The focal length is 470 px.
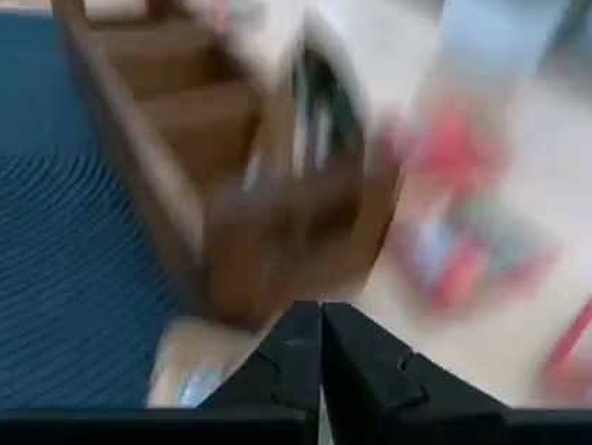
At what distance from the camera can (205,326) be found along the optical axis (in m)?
0.183

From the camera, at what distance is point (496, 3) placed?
345 millimetres

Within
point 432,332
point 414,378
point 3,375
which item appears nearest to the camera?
point 414,378

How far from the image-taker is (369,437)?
6.9cm

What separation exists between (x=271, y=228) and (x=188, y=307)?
5.7cm

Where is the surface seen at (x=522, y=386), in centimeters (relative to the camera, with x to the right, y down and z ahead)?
(9.4, 6.8, 19.5)

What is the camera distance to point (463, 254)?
0.254 meters

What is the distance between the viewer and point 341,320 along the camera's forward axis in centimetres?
9.0

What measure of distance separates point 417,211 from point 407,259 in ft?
0.149

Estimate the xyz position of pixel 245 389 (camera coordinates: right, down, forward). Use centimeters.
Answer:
(-0.7, 2.3, 6.2)

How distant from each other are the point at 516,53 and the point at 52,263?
343mm

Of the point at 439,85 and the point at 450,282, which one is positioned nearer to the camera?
the point at 450,282

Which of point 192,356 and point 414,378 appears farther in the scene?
point 192,356

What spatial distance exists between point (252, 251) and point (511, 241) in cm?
17.6

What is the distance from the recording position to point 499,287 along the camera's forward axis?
0.783 feet

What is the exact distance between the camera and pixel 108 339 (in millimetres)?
180

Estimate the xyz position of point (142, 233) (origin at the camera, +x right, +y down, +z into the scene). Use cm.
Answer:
(-7.6, 0.5, 22.7)

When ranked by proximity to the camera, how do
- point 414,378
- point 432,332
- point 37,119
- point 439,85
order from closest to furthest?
point 414,378 → point 432,332 → point 37,119 → point 439,85

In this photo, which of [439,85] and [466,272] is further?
[439,85]

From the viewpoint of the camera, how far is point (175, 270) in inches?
7.74

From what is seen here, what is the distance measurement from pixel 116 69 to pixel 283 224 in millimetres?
163

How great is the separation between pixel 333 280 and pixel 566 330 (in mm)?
122

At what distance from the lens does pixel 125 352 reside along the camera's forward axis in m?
0.177
